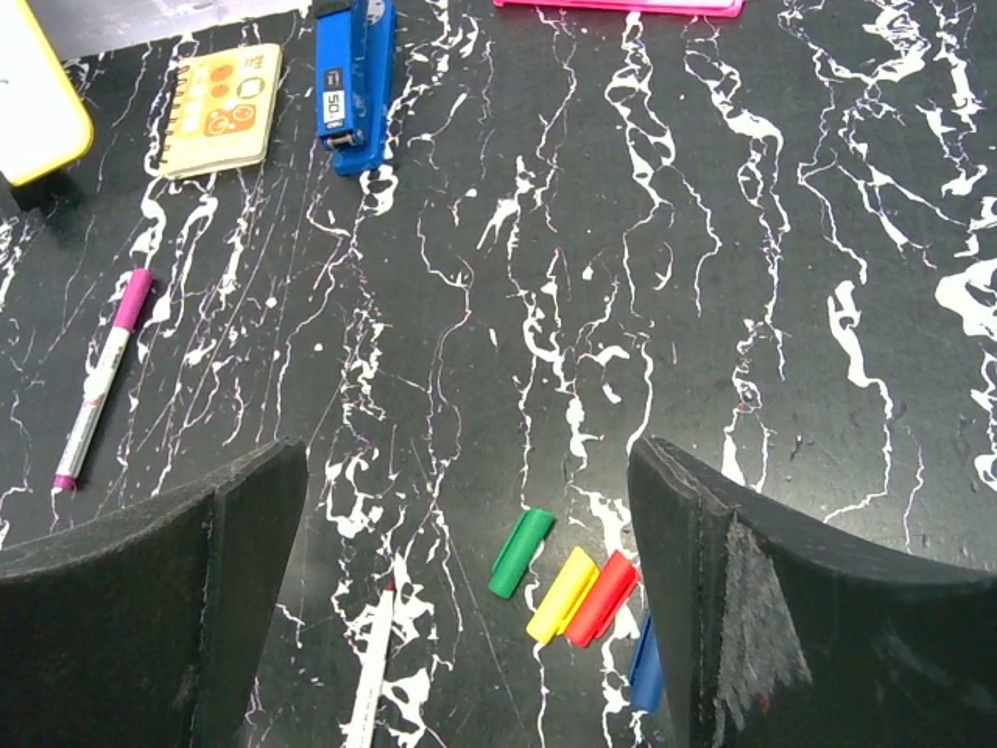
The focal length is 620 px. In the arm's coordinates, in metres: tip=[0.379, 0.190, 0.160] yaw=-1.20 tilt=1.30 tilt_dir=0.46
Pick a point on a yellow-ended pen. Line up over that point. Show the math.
Yellow-ended pen: pixel (580, 572)
Spot straight below the gripper: (565, 536)
Offset right in the picture ≈ 0.007 m
Offset up in the picture ≈ -0.017 m
Picture right, in the arm's axes = (cos(yaw), sin(yaw)) = (cos(-1.20), sin(-1.20)) = (0.362, -0.932)
Picture up, in the arm's axes = (-sin(yaw), cos(yaw)) = (0.932, 0.362)
Move = offset right · picture right + offset up · picture up = 0.007 · (0.362, -0.932) + (-0.017) · (0.932, 0.362) = (-0.013, -0.013) m
Target = tip + move = (0.379, 0.190) + (-0.013, -0.013) = (0.366, 0.177) m
Distance to move = √((-0.013)² + (-0.013)²) = 0.018 m
Lined up before moving (within 0.02 m)? 0.018 < 0.02, so yes
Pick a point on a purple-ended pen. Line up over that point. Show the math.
Purple-ended pen: pixel (98, 382)
Spot straight below the gripper: (565, 536)
Offset right in the picture ≈ -0.275 m
Offset up in the picture ≈ 0.101 m
Picture right, in the arm's axes = (cos(yaw), sin(yaw)) = (cos(-1.20), sin(-1.20)) = (0.362, -0.932)
Picture up, in the arm's axes = (-sin(yaw), cos(yaw)) = (0.932, 0.362)
Move = offset right · picture right + offset up · picture up = -0.275 · (0.362, -0.932) + 0.101 · (0.932, 0.362) = (-0.005, 0.293) m
Target = tip + move = (0.379, 0.190) + (-0.005, 0.293) = (0.374, 0.483) m
Distance to move = √((-0.005)² + 0.293²) = 0.293 m
Lined up before moving (within 0.02 m)? 0.293 ≥ 0.02, so no
